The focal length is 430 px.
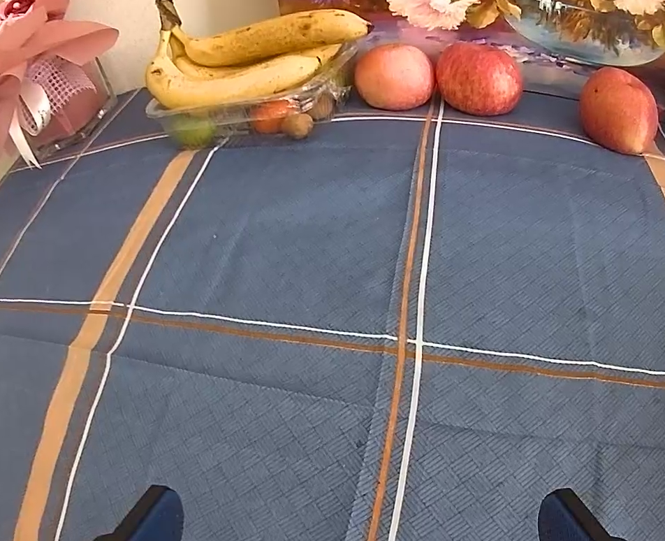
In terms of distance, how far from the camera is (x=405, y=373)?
22.3 centimetres

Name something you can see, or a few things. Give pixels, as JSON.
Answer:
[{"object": "clear tray", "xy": [237, 116]}, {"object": "pink bouquet", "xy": [7, 53]}]

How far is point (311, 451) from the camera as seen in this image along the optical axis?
0.204m

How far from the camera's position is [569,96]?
1.251 feet

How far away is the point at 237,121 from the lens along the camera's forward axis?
1.220 feet

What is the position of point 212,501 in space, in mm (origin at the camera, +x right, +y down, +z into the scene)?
(-65, 117, 193)

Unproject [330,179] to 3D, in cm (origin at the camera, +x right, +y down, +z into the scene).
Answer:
(-0.2, -7.2, 33.3)

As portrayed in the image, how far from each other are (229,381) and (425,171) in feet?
0.681

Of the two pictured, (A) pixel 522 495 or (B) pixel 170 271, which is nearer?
(A) pixel 522 495

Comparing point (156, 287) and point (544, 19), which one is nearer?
point (156, 287)

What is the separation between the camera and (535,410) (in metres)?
0.197

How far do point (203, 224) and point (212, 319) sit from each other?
3.70 inches

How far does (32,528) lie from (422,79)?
0.465 metres

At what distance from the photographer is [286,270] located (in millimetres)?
282

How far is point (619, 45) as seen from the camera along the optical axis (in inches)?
12.69

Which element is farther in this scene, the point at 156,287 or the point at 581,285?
the point at 156,287

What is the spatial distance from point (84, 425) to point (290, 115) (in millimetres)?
291

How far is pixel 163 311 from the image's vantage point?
28.0cm
